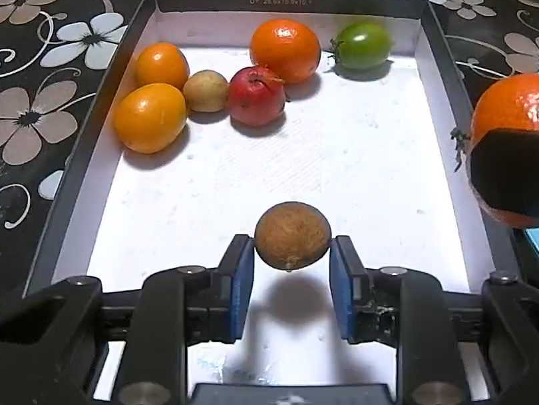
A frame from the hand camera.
A cursor meant for the green tomato near 364,47 was placed on the red fruit near 255,95 by mistake. Which direction, as seen in this photo, corrects it: left or right?
Right.

Assuming they are the same real size, which would fill more of this camera's frame, the red fruit near 255,95 or the small brown round fruit near 292,234?
The small brown round fruit.

For the green tomato near 364,47 to be deleted by the crop, which half of the frame should be trimmed off, right or left?
Right.

If a point cloud filter discards everything beyond a cutoff distance, which of the red fruit near 255,95 or the small brown round fruit near 292,234 could survive while the other is cut?
The small brown round fruit.

To slide the small yellow-brown fruit near 205,90 away from the small brown round fruit near 292,234, which way should I push it, right or left, from the camera's view?
Left.

